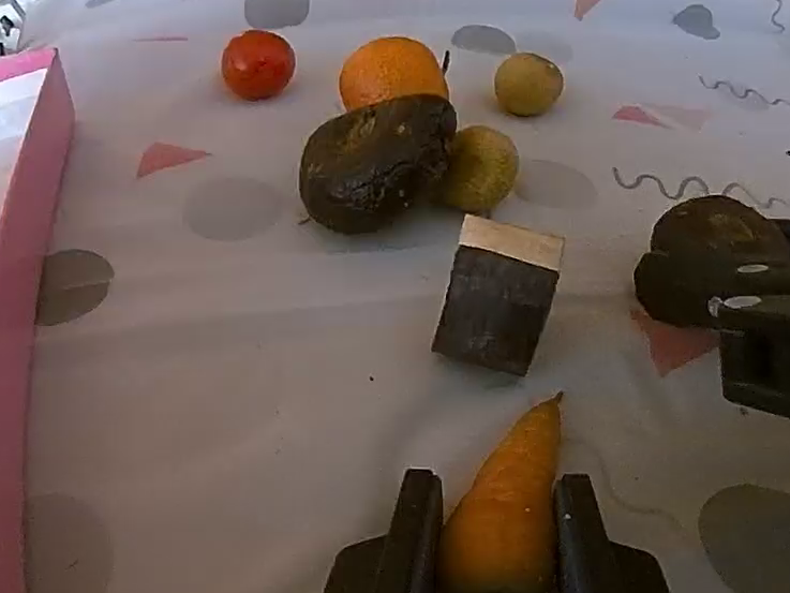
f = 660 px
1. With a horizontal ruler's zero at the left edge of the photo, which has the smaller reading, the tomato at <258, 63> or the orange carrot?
the tomato
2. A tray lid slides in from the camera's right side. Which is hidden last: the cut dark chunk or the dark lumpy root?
the dark lumpy root
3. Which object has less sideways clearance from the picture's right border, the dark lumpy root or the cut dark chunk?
the cut dark chunk
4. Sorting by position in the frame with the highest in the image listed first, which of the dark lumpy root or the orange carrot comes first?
the dark lumpy root
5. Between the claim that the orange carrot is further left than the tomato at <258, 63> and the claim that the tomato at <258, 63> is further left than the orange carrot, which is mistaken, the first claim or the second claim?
the first claim
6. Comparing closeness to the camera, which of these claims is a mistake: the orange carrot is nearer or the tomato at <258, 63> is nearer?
the tomato is nearer
